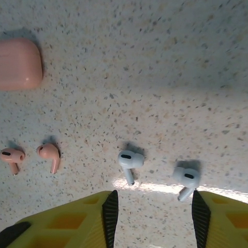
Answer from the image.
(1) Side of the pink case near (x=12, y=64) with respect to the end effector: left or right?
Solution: Confirmed: left.
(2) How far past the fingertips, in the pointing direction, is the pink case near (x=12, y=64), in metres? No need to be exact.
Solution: 0.11 metres in the pointing direction.
